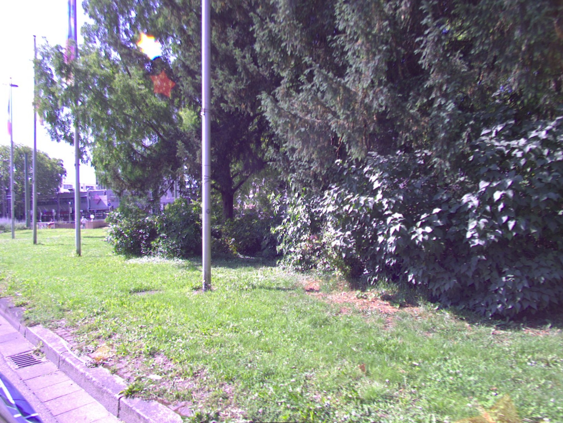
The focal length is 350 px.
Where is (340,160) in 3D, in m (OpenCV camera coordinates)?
(0.81, -0.69, 4.87)

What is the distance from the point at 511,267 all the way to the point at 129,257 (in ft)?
33.9

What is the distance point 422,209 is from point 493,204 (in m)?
0.97

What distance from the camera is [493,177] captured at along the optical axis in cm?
376

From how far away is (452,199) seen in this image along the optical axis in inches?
158

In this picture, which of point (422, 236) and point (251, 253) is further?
point (251, 253)

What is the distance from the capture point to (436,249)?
12.8ft

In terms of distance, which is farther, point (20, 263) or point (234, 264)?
point (20, 263)

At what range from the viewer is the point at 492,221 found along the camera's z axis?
364 centimetres

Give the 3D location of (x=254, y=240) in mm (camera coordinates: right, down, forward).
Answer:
(-823, 877, 10859)

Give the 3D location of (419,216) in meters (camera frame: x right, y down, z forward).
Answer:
(1.70, 0.06, 4.32)

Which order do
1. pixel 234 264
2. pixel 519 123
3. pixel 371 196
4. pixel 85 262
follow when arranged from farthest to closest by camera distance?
pixel 85 262, pixel 234 264, pixel 371 196, pixel 519 123

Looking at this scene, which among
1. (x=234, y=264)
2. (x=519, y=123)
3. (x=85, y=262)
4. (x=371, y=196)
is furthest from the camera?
(x=85, y=262)

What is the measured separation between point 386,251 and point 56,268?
28.6ft

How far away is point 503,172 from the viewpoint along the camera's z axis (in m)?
3.71

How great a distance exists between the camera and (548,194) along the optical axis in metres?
3.46

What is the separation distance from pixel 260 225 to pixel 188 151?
4135 millimetres

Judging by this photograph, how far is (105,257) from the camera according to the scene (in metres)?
11.7

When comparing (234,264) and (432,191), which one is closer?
(432,191)

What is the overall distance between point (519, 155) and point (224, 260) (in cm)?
803

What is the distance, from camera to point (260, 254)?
37.2 ft

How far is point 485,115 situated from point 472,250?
1.52 metres

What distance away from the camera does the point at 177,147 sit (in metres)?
10.5
